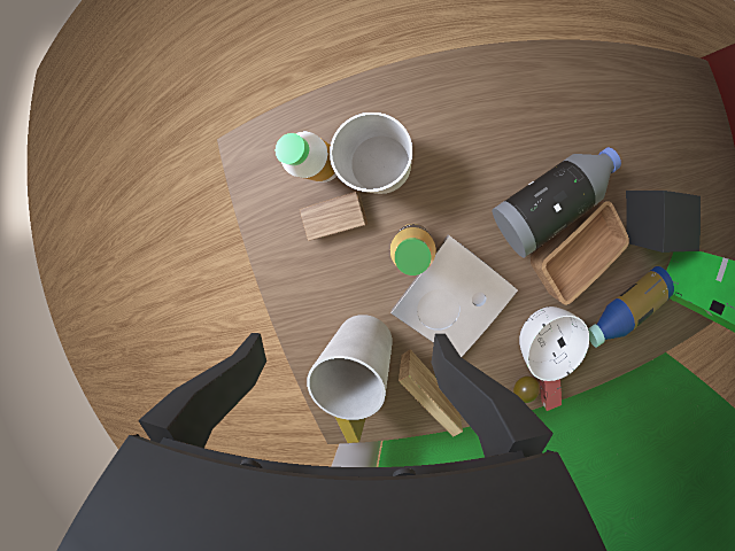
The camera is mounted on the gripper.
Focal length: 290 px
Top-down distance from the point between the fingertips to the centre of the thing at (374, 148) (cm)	11.3
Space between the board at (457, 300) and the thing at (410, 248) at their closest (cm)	0.8
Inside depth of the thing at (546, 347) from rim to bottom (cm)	4.2
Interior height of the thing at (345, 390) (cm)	11.1
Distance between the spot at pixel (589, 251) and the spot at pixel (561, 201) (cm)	12.0
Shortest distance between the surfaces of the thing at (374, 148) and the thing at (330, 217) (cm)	0.6
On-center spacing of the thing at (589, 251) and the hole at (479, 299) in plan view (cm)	15.4
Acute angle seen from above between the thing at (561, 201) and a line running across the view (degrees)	36
